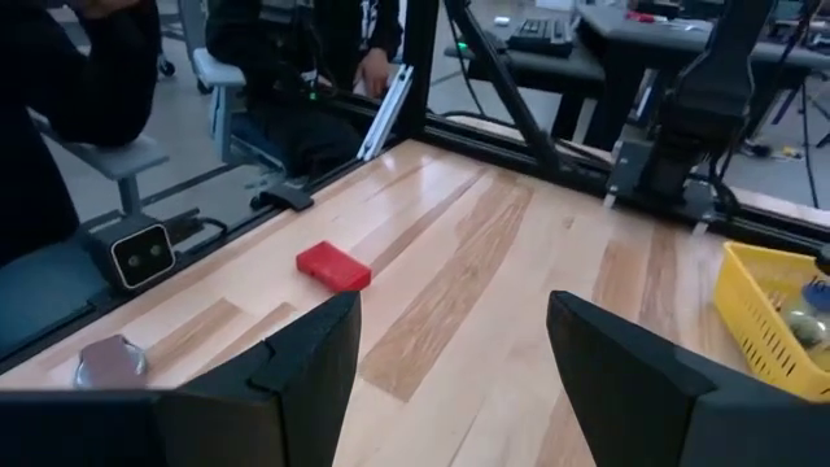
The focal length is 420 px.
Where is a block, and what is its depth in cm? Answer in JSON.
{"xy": [335, 265], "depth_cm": 37.1}
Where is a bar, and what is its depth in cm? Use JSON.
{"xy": [110, 361], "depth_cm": 26.7}
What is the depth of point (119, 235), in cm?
31.6
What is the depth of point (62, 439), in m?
0.037
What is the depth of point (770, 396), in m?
0.057
